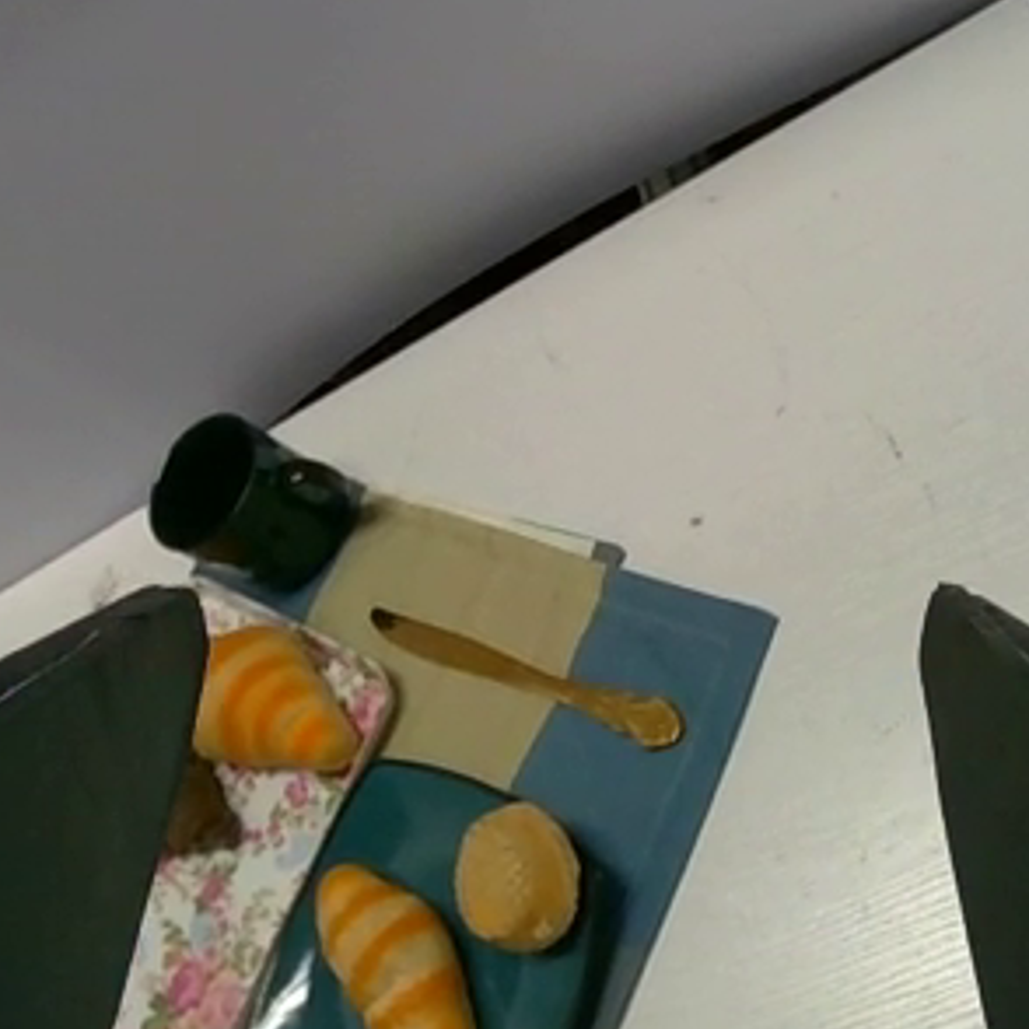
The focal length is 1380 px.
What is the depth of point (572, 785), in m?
0.698
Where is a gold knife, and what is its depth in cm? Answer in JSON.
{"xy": [642, 715], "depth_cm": 69.1}
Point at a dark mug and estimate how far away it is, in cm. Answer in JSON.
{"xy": [239, 502], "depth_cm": 79.7}
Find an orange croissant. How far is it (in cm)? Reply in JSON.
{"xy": [393, 960], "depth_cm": 66.0}
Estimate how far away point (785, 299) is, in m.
0.756
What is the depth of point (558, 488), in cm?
78.6
